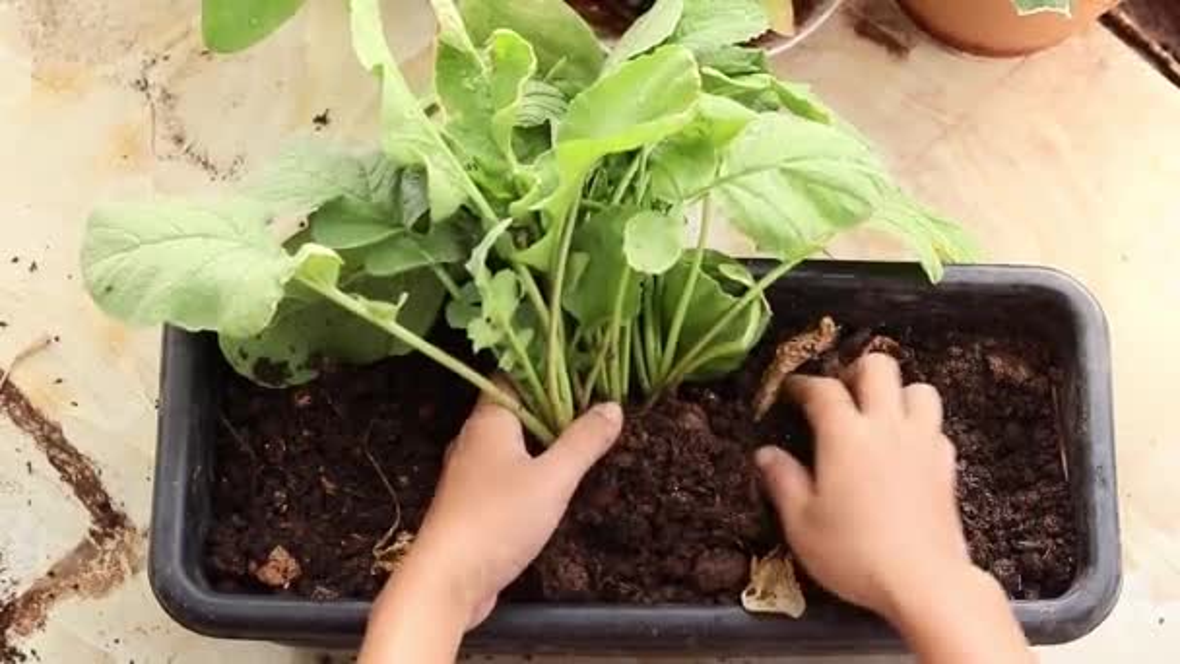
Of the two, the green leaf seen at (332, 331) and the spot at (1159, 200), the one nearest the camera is the green leaf seen at (332, 331).
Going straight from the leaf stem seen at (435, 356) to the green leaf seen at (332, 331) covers 0.08 m.
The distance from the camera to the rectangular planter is 1.23 m.
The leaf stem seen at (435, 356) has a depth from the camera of 1.17 m.
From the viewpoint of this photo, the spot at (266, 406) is 1.27 m away.
